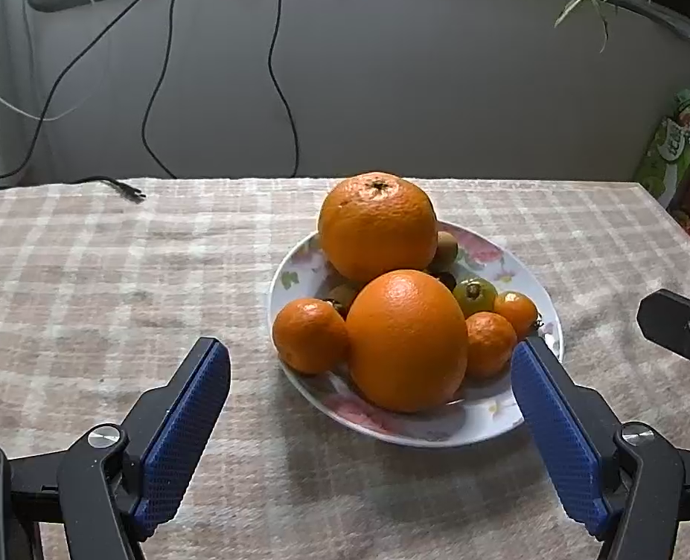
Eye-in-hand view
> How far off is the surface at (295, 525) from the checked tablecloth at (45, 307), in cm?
roughly 21.6 cm
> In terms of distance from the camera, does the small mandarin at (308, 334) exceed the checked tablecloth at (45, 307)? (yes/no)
No
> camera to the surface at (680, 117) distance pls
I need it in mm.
Roughly 712 mm.
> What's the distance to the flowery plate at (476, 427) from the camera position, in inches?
8.6 in or so.
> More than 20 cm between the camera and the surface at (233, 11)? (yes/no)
Yes
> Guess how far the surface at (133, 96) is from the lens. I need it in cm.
Roughly 55.2 cm.
